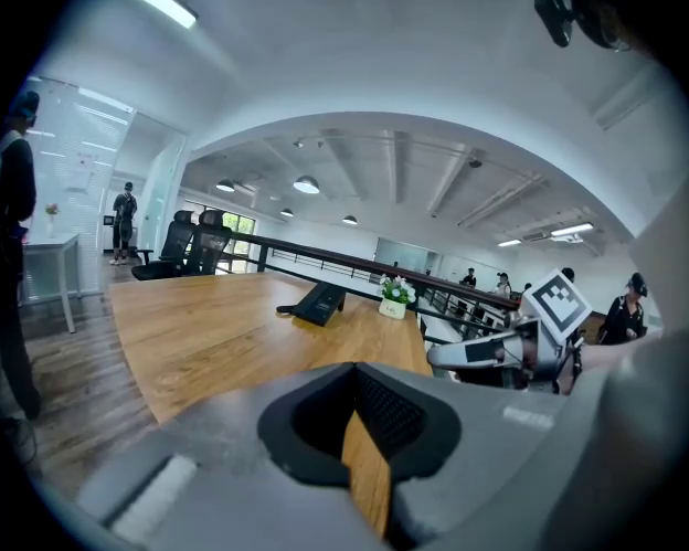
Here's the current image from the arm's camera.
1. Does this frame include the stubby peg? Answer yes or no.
No.
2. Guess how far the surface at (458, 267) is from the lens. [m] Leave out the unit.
4.76
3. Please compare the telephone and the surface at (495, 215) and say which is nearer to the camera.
telephone
